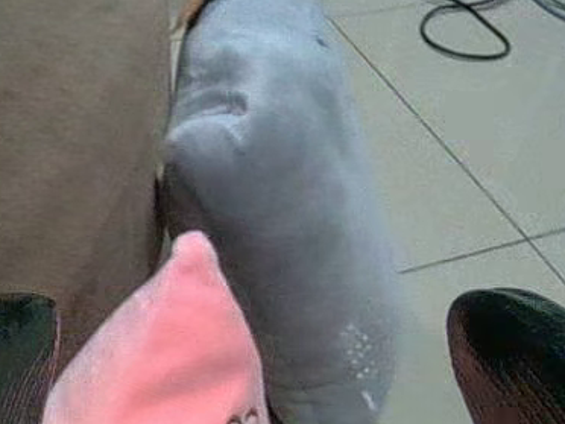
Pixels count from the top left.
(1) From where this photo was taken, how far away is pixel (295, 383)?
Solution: around 52.6 cm
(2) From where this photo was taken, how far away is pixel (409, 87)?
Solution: around 103.4 cm
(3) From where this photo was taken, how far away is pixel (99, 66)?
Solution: around 33.6 cm
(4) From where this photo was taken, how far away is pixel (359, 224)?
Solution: around 47.8 cm
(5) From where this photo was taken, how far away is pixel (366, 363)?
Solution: around 54.7 cm
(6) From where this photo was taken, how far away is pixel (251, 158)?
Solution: around 35.3 cm
